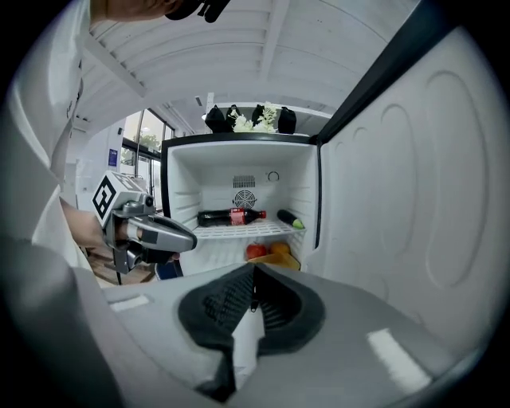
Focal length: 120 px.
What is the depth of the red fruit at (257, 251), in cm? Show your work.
Real span ≈ 8.2 cm
Endpoints: (245, 251), (266, 251)
Span in pixels = 266 - 245 = 21 px
Distance from the camera = focal length * real span / span in pixels = 120 * 8.2 / 21 = 46.9 cm
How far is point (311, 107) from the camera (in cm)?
180.6
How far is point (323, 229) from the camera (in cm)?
24.5
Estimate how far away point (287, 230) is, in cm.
35.4
